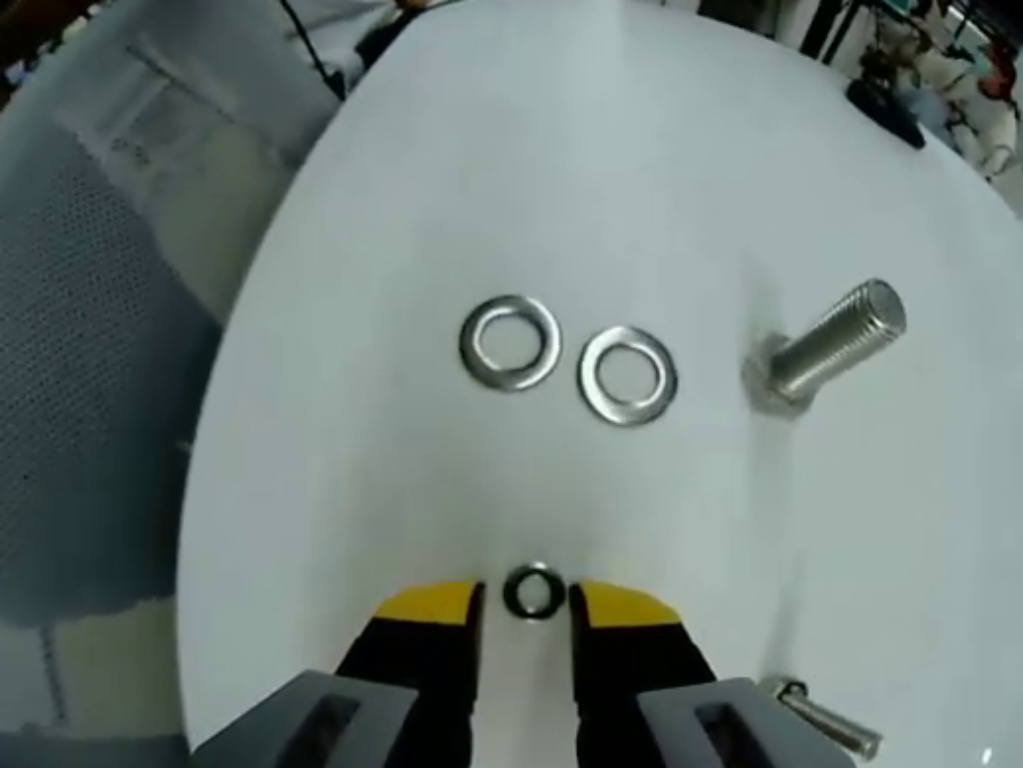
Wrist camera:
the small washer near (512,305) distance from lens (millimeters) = 146
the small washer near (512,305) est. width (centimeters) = 3
